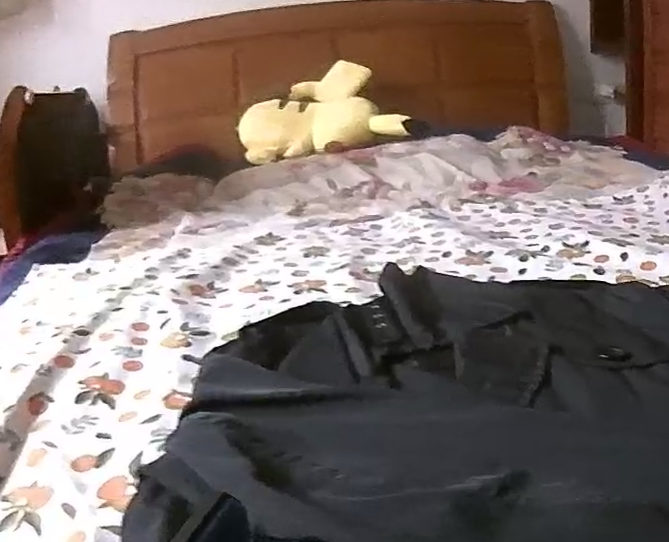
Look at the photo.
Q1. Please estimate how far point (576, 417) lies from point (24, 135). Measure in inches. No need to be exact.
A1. About 47 in.

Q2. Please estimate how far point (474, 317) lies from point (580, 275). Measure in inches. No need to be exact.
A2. About 7 in.

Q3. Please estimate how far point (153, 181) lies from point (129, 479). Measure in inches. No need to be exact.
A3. About 52 in.

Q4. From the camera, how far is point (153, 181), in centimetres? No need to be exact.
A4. About 160 cm.

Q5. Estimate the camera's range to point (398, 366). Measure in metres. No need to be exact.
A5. About 0.48 m.

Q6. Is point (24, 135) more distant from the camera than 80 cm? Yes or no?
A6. Yes.

